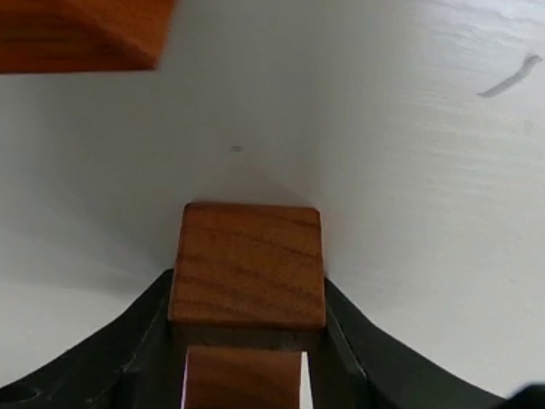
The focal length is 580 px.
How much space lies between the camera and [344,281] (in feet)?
0.48

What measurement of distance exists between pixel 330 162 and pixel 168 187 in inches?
1.37

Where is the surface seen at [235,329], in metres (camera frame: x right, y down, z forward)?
(-0.007, 0.024, 0.112)

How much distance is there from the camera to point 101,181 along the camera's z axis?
12.2 cm

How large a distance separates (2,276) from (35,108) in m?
0.07

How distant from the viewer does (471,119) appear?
10.5 centimetres

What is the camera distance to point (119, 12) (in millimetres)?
64

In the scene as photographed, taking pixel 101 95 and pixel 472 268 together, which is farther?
pixel 472 268

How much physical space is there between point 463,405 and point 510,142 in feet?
0.26

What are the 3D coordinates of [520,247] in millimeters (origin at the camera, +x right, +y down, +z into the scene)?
(57, 10, 132)

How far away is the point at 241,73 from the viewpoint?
99mm

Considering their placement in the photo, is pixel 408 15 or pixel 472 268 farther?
pixel 472 268

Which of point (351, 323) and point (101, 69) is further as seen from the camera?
point (351, 323)

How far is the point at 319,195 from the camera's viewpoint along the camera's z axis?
0.12 metres

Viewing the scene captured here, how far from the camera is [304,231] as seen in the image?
123mm

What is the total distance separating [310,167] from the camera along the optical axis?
0.379 ft

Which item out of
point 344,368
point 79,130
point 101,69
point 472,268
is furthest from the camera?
point 472,268

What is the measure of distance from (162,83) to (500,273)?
3.63 inches

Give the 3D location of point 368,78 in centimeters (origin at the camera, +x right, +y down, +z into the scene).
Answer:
(1.6, -2.2, 9.9)

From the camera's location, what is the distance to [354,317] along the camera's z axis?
0.11 meters

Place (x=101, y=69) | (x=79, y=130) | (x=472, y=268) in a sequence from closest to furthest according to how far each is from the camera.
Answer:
(x=101, y=69) → (x=79, y=130) → (x=472, y=268)

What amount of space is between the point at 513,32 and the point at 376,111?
0.084ft

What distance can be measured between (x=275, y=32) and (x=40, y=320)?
12.1 centimetres
